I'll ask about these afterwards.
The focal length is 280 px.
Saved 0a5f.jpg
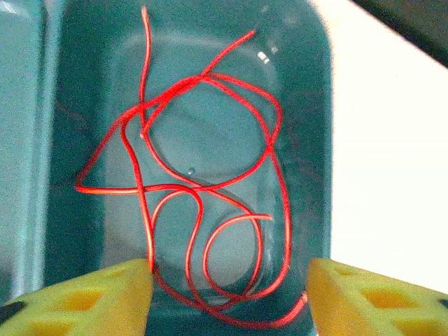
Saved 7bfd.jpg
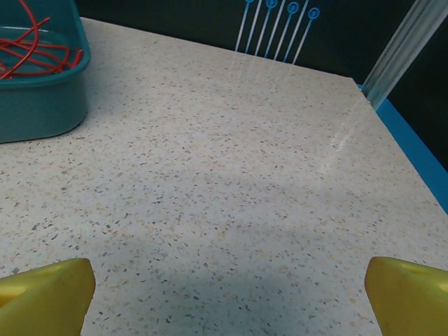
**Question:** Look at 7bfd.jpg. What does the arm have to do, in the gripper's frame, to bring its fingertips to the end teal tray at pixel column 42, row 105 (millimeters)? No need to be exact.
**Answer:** 145 mm to the left, 24 mm up, 145 mm forward

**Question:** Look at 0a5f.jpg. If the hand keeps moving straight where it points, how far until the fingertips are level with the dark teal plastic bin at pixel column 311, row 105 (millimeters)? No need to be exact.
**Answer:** ~118 mm

